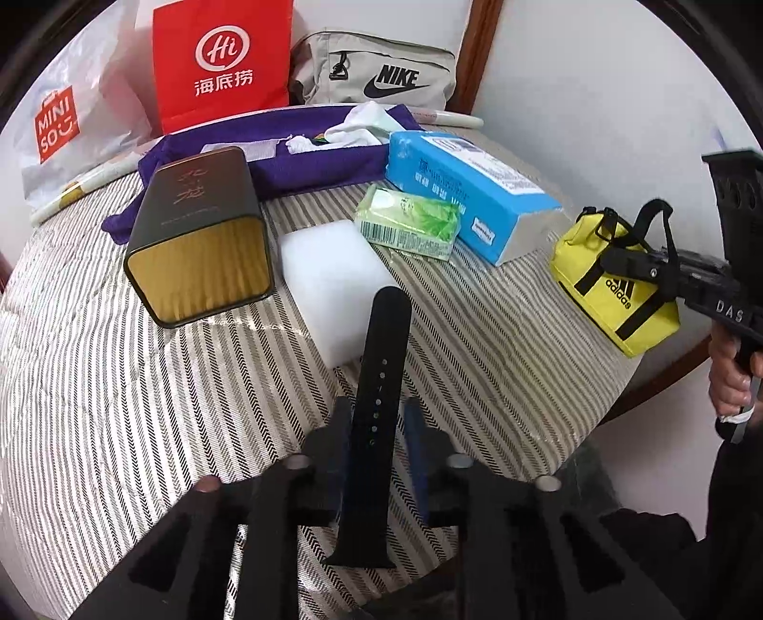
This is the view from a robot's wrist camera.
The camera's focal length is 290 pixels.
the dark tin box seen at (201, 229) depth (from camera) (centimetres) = 12
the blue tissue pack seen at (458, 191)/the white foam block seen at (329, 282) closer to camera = white foam block
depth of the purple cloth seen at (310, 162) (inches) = 9
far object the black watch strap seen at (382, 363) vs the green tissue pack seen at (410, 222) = green tissue pack
